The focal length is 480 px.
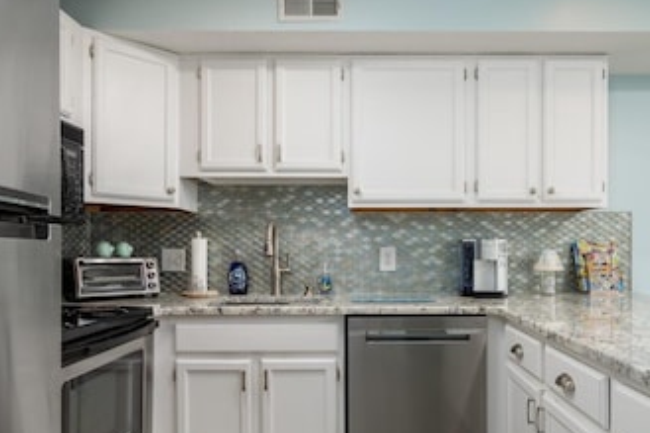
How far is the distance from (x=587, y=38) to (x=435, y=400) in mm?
1881

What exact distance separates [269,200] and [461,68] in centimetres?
128

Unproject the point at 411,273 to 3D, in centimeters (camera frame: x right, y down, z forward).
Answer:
(52, 35, 274)

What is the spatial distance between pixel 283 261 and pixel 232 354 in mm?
721

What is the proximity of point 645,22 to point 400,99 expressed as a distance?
119 centimetres

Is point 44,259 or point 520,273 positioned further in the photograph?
point 520,273

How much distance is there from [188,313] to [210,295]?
0.49 m

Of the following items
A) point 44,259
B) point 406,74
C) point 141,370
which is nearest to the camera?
point 44,259

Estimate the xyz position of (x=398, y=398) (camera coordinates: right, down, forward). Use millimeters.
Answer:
(343, 839, 2099)

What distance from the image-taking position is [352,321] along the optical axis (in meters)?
2.16

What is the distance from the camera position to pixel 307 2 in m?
2.32

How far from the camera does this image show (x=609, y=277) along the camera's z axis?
258cm

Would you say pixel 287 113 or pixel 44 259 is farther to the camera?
pixel 287 113

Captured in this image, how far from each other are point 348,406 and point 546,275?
1.34 m

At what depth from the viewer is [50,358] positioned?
3.65 feet

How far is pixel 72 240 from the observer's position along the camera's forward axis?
8.55ft

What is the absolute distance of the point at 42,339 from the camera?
108 cm

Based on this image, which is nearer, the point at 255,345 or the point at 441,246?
the point at 255,345

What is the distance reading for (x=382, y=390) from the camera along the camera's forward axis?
2108mm

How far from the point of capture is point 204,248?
2.71m

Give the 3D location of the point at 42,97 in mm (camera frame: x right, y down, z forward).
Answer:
(-606, -251, 1117)

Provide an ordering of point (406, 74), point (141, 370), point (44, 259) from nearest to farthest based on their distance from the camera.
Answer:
point (44, 259)
point (141, 370)
point (406, 74)

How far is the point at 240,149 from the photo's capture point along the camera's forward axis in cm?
257
